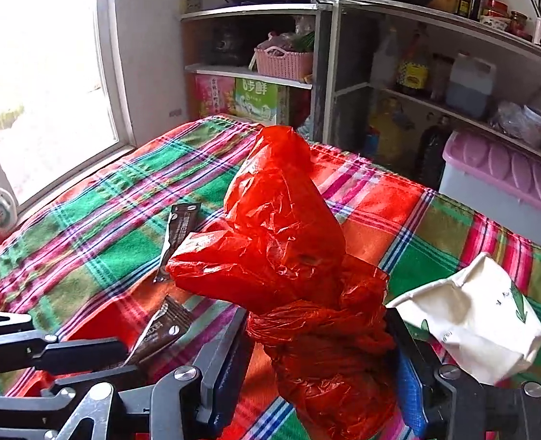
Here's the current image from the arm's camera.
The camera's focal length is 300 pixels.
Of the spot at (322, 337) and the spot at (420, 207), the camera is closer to the spot at (322, 337).
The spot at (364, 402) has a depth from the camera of 8cm.
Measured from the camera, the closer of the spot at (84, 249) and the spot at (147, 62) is the spot at (84, 249).
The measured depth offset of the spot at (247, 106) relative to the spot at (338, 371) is 108cm.
